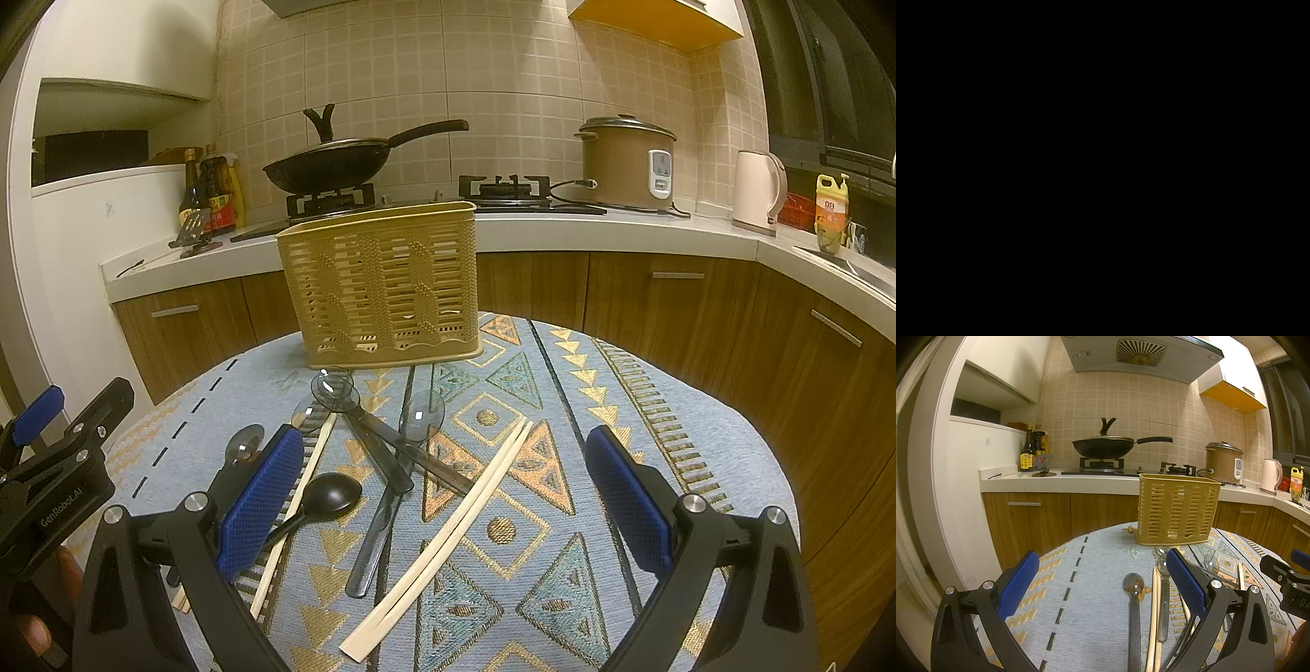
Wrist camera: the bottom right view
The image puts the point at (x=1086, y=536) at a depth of 37 cm.
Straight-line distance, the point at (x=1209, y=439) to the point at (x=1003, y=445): 139 cm.
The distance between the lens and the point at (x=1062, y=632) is 14 cm.
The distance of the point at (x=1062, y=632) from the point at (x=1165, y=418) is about 122 cm.
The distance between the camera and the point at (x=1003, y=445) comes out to 64 cm.
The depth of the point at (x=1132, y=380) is 86 cm.
